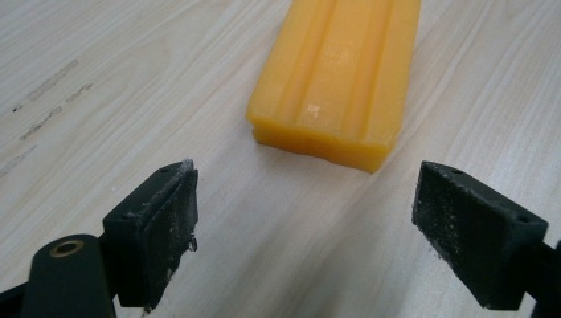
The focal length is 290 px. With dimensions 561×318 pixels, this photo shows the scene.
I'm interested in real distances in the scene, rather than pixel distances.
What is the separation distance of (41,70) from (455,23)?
283 millimetres

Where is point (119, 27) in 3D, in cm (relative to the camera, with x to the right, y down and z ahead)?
(-11.8, -9.7, 20.9)

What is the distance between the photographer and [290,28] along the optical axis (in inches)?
6.07

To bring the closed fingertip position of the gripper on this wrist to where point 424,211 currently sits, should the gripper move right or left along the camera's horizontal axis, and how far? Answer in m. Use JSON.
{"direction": "right", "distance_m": 0.036}

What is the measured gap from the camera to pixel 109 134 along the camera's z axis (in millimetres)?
171

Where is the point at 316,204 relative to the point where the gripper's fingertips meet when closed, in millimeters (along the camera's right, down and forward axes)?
(9, 16, 32)

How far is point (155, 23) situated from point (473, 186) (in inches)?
8.70

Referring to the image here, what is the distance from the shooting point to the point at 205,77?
18.4 cm

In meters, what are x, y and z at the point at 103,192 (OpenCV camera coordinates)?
(-0.097, 0.018, 0.156)

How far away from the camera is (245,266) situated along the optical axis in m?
0.136

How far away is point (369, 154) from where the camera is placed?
0.131m

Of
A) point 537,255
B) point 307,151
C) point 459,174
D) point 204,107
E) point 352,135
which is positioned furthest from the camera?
point 204,107

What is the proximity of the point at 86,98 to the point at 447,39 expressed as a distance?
9.31 inches

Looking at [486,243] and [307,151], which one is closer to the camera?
[486,243]

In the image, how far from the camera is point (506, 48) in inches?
7.04

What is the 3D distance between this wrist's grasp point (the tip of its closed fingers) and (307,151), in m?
0.038

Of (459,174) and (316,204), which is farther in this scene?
(316,204)

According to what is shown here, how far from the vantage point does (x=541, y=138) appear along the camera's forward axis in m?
0.153

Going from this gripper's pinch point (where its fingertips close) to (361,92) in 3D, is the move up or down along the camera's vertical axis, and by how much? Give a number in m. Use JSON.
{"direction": "up", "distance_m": 0.039}

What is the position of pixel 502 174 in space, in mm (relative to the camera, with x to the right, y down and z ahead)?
(114, 8, 146)

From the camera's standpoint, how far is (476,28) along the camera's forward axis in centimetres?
18.7

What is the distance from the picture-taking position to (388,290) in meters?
0.128

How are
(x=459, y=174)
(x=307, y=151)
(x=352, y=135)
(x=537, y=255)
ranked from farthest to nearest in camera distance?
(x=307, y=151), (x=352, y=135), (x=459, y=174), (x=537, y=255)

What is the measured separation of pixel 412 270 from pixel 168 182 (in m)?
0.114

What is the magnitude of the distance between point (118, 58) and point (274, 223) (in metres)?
0.157

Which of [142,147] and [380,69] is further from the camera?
[142,147]

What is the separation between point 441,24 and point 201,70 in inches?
6.37
